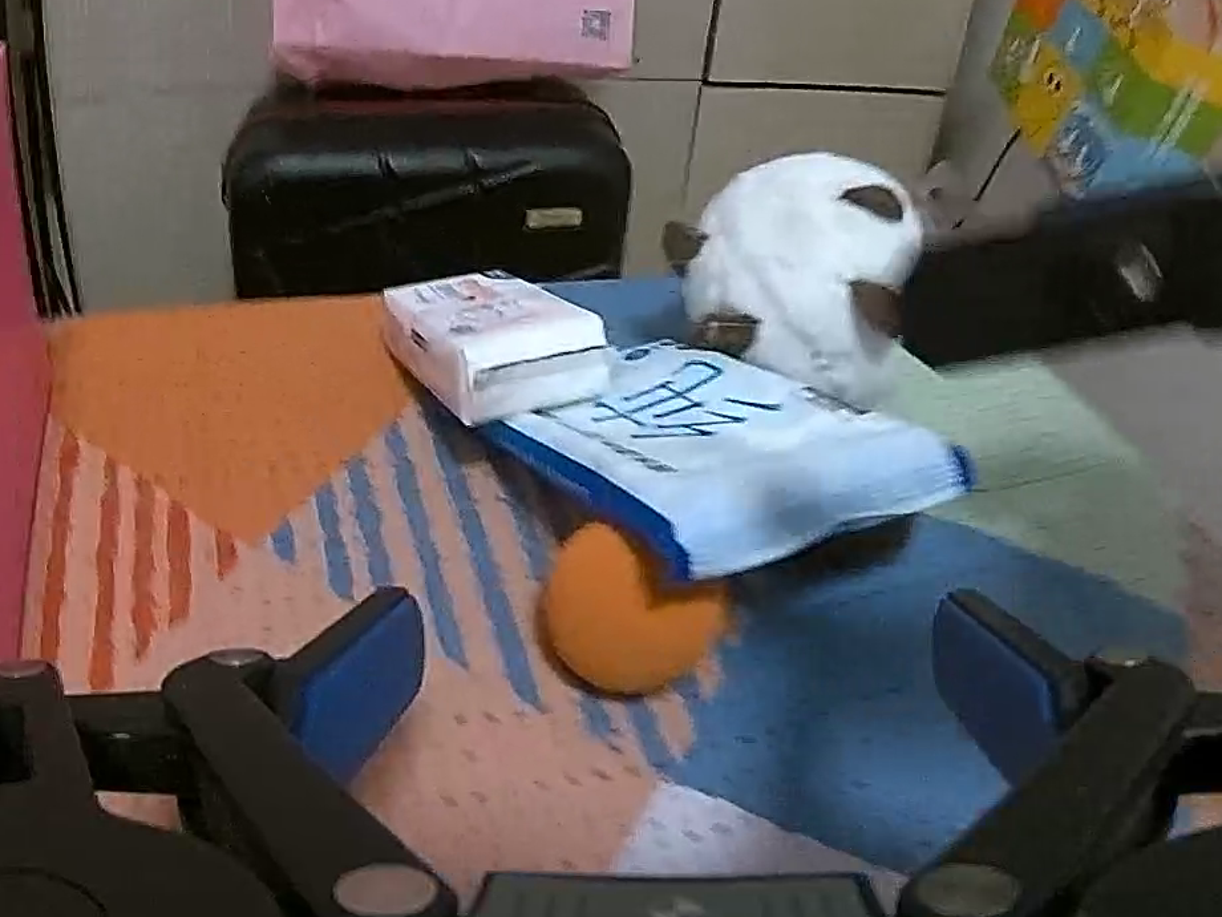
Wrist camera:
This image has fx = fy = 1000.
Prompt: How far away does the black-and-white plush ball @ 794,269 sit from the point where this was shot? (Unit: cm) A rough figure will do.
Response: Roughly 27 cm.

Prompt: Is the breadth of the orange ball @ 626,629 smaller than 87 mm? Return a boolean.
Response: True

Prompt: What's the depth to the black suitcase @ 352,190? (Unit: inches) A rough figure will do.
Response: Looks like 30 in.

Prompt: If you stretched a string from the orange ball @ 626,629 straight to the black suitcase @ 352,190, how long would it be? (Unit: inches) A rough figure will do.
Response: It's about 26 in.

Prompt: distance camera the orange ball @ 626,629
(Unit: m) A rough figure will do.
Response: 0.20 m, roughly.

